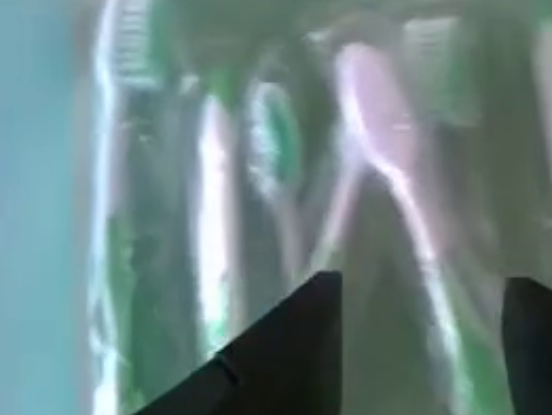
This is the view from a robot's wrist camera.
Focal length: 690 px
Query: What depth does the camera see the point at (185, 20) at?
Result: About 8.0 in.
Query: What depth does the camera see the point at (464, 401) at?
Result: About 6.8 in.
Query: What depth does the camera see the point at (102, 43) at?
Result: About 7.7 in.
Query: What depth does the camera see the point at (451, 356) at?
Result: About 6.9 in.
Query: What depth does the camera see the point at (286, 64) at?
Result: About 7.7 in.
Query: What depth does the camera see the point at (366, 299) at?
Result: About 7.1 in.
